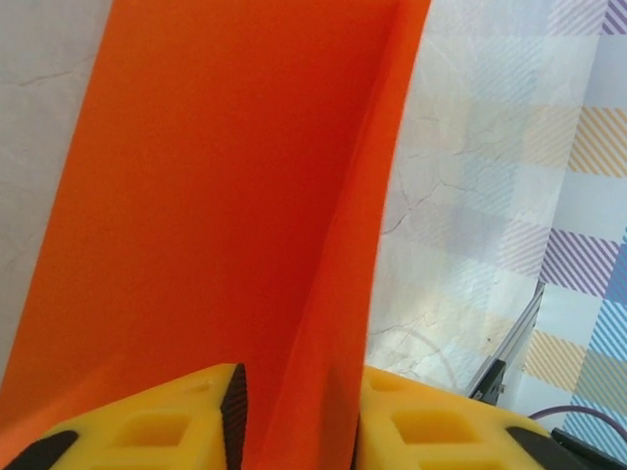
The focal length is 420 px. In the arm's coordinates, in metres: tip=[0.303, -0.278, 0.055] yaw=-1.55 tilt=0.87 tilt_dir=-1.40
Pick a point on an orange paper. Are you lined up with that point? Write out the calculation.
Orange paper: at (212, 237)
Where the gripper would land if lowered straight down: (186, 325)
Offset right in the image ≈ 0.010 m
Offset up in the image ≈ 0.023 m
Image right, in the arm's axes = (cos(yaw), sin(yaw)) = (cos(-1.55), sin(-1.55)) = (0.021, -1.000)
Image up, in the arm's axes = (-sin(yaw), cos(yaw)) = (1.000, 0.021)
Move = offset right * image right + offset up * image up = 0.010 * (0.021, -1.000) + 0.023 * (1.000, 0.021) = (0.023, -0.010) m
Goal = tip + move = (0.303, -0.278) + (0.023, -0.010) = (0.326, -0.288) m
Length of the move = sqrt(0.023^2 + (-0.010)^2) = 0.025 m
Lined up (within 0.02 m)? 0.025 >= 0.02, so no
